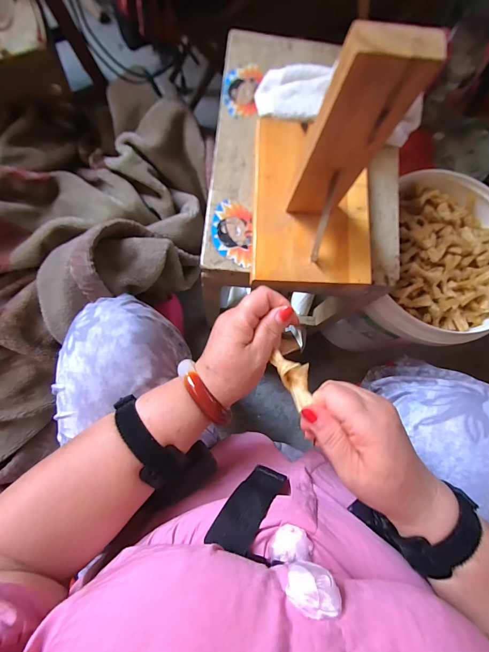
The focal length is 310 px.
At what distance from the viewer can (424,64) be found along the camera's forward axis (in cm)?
19.2

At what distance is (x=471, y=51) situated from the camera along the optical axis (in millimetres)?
784

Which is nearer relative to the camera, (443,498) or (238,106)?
(443,498)

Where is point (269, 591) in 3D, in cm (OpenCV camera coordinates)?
(1.5, 15.5, 18.2)

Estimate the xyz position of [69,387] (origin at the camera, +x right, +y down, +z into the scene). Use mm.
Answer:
(-168, 59, 301)

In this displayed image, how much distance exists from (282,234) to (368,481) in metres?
0.264

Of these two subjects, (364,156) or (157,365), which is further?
(157,365)

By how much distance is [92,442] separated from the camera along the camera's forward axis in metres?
0.253

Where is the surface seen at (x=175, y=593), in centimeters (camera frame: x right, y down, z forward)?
(-3.8, 14.7, 17.1)

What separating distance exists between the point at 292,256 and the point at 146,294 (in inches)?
17.19

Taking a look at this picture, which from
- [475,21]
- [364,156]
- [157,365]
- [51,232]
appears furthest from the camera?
[475,21]

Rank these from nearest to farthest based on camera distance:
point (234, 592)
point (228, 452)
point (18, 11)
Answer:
point (234, 592)
point (228, 452)
point (18, 11)

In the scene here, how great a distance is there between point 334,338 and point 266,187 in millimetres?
466

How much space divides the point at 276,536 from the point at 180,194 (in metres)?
0.733

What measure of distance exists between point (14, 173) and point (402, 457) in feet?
2.589

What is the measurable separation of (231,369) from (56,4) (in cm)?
85.9

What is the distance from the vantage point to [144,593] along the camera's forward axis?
6.80 inches

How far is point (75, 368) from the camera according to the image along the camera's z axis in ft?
0.979

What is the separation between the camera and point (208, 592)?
0.173 meters

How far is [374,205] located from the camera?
0.414 meters

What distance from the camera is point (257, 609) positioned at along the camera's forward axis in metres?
0.171

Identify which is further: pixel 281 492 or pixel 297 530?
pixel 281 492

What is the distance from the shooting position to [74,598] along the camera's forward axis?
7.34 inches
